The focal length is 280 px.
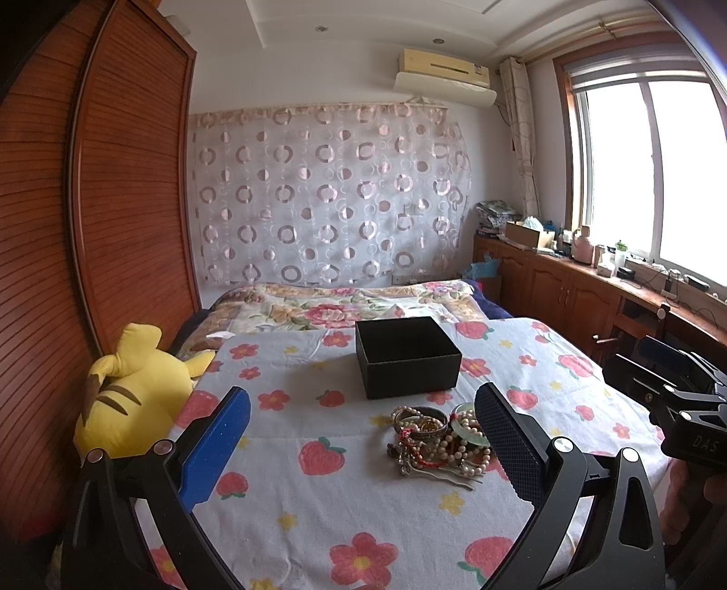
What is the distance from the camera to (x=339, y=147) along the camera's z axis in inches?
74.06

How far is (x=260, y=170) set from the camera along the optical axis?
1850mm

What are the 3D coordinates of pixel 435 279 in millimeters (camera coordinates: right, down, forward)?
(620, -253, 2347)

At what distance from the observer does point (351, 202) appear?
2059 millimetres

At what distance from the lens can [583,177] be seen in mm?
1431

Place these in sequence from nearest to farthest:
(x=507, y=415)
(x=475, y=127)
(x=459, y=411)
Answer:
(x=507, y=415)
(x=459, y=411)
(x=475, y=127)

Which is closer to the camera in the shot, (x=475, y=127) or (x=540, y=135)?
(x=540, y=135)

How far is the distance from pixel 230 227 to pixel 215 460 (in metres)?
2.25

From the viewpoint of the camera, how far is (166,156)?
2.740 ft

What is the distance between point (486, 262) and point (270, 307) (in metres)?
1.59

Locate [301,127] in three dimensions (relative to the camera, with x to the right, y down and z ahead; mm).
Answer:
(-466, -1383, 1775)

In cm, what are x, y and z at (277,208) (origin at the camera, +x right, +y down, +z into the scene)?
(-65.4, -77.1, 198.5)

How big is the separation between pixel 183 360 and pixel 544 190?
256.8 cm

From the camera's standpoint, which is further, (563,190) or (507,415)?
(563,190)

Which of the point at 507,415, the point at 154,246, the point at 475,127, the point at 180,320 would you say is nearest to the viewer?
the point at 507,415

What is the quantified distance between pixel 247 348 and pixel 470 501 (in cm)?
42.3

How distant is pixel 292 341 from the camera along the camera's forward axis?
49.8 cm

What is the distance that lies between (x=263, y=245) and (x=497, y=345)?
1.99 metres

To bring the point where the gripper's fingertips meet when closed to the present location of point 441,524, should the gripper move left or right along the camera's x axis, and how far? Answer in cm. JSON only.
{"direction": "right", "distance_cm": 6.9}

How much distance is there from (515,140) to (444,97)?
692 millimetres

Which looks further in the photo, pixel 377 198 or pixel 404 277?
pixel 404 277

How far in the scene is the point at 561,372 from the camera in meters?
0.38

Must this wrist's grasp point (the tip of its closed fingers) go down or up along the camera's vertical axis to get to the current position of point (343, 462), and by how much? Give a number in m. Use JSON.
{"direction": "down", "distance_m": 0.124}

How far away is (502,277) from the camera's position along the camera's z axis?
6.356 ft

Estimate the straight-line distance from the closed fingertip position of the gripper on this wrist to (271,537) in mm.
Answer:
182

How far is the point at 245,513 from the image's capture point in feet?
0.62

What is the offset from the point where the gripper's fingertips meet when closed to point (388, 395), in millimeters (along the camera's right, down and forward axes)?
(33, 78, 219)
